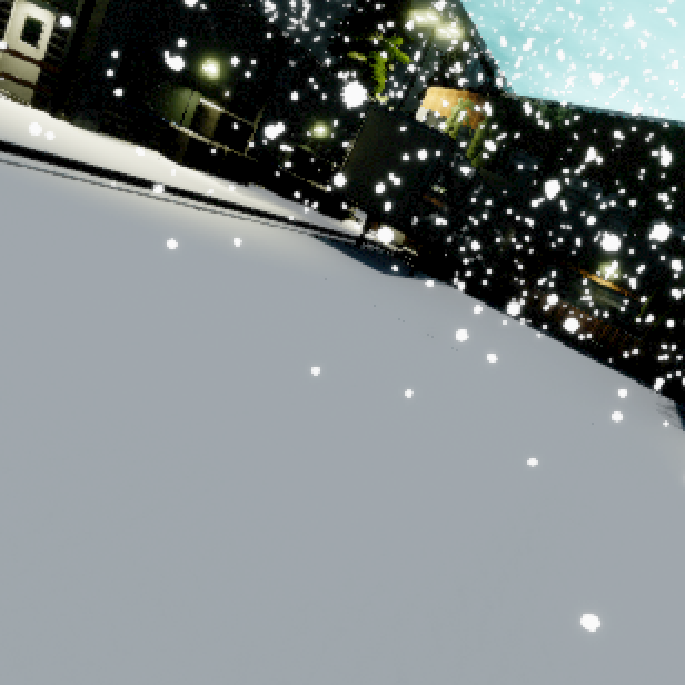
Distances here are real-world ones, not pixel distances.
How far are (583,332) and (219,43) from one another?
20.8 m

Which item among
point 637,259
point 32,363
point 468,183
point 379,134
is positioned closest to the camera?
point 32,363

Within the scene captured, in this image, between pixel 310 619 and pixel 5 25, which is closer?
pixel 310 619

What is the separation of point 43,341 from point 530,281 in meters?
31.3

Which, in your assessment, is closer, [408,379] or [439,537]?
[439,537]

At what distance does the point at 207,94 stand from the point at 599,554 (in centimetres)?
2033

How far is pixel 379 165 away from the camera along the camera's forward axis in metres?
21.3

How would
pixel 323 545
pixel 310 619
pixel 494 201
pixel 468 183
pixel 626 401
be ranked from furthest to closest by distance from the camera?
1. pixel 494 201
2. pixel 468 183
3. pixel 626 401
4. pixel 323 545
5. pixel 310 619

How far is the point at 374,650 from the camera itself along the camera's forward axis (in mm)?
3762

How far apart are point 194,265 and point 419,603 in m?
7.56

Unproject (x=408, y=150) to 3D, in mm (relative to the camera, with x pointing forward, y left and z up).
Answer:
(21026, -1900, 5464)

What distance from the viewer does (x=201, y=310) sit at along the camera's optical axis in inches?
341

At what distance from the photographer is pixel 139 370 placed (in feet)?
19.7

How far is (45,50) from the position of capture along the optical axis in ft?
63.3

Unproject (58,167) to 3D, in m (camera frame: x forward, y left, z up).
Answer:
(13.12, 5.11, 3.10)

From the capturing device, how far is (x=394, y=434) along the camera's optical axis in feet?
24.4

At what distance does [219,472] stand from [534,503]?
3.86 m

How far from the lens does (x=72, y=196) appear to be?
1166cm

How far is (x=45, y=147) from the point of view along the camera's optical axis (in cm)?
1315

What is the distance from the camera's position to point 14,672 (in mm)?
2640

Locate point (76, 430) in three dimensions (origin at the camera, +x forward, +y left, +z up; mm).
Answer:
(4601, 1728, -584)

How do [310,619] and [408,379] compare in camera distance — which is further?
[408,379]

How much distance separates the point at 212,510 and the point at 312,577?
2.50 feet
